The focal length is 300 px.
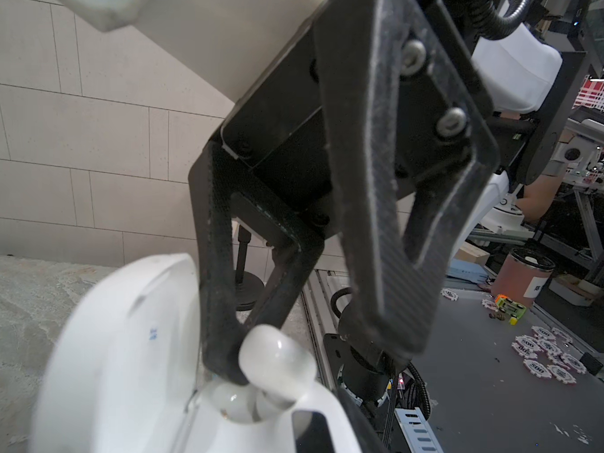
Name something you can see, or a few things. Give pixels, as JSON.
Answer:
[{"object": "open charging case", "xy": [121, 366]}, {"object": "earbud", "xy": [276, 359]}]

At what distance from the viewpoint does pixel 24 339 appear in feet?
1.291

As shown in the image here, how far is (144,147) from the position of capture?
570mm

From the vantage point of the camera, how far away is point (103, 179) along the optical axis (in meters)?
0.579

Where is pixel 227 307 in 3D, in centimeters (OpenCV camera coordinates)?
(-2.2, 2.2, 8.3)

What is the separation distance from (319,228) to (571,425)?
0.600 meters

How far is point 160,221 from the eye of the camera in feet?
2.083

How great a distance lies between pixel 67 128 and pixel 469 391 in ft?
2.747

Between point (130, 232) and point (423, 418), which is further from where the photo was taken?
point (130, 232)

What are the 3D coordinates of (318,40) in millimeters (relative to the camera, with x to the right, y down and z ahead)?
(3, -41, 72)

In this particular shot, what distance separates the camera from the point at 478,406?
486mm

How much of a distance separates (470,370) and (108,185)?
2.512 ft

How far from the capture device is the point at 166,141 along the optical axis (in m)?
0.573

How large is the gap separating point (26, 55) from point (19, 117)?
10.6 centimetres

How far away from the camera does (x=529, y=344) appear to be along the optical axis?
655 millimetres

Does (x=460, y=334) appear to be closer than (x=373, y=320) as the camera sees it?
No

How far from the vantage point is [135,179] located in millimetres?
591

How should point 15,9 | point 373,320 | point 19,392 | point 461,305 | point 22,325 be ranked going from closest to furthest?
point 373,320, point 19,392, point 22,325, point 15,9, point 461,305
